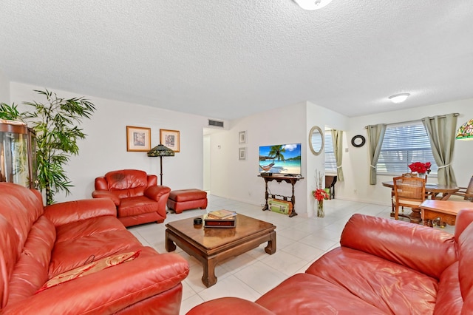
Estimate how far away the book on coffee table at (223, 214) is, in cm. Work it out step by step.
Edge pixels: (206, 214), (237, 214)
Real span ~ 37.1 cm
Span in pixels = 237 - 206 = 31 px
Focal length ~ 200 px
Distance = focal length * real span / span in pixels = 200 * 37.1 / 31 = 239.4 cm
